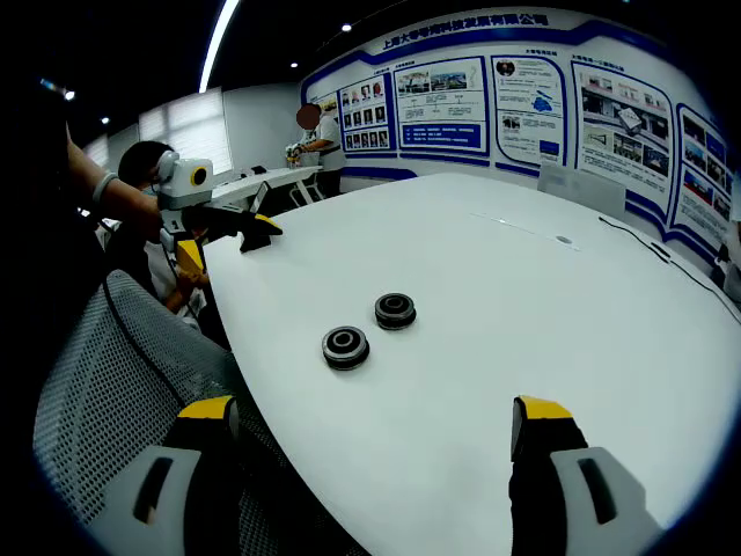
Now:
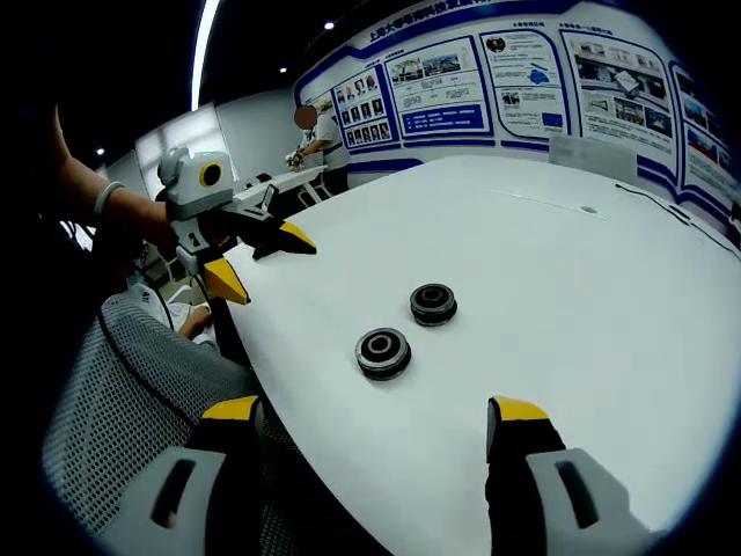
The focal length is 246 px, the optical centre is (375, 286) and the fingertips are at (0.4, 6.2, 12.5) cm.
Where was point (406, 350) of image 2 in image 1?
[365, 346]
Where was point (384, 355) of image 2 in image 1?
[346, 348]
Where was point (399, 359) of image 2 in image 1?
[358, 353]
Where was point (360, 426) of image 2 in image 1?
[320, 407]
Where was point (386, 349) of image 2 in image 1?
[347, 343]
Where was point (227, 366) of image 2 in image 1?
[210, 347]
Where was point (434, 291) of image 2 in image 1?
[396, 299]
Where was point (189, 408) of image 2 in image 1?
[177, 379]
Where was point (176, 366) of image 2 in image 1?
[167, 339]
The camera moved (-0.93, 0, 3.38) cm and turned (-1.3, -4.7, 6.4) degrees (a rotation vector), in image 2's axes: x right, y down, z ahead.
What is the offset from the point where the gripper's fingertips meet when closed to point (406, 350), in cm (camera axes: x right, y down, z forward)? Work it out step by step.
Match in image 1: (365, 346)
Lens distortion: too large to triangulate
Depth by eye ≈ 18.4 cm
Right of the camera ≈ 2.5 cm
Down from the camera ≈ 4.9 cm
From the fingertips = (right, down, depth) - fingertips = (2.5, 4.9, 18.4) - (0.4, 6.2, 12.5) = (2.1, -1.3, 5.9) cm
Would the fingertips close on that exact spot? no
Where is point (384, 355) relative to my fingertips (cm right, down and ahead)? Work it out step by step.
Match in image 1: (346, 348)
Lens distortion: too large to triangulate
Depth by eye ≈ 17.9 cm
Right of the camera = (x - centre x) · depth / focal length = (384 - 375) · 17.9 / 246 = 0.7 cm
Down from the camera = (y - centre y) · depth / focal length = (355 - 286) · 17.9 / 246 = 5.0 cm
From the fingertips = (right, down, depth) - fingertips = (0.7, 5.0, 17.9) - (0.4, 6.2, 12.5) = (0.3, -1.2, 5.4) cm
Would the fingertips close on that exact spot? no
